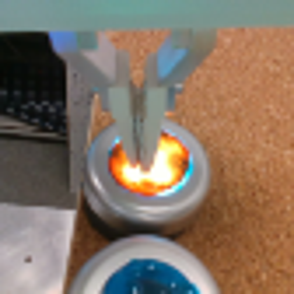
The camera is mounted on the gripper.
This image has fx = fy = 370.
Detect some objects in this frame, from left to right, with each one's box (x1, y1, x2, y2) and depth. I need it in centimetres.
1. silver metal plate: [0, 203, 74, 294], 64.6 cm
2. silver round tin: [70, 234, 220, 294], 15.5 cm
3. silver round tin: [84, 119, 210, 234], 17.4 cm

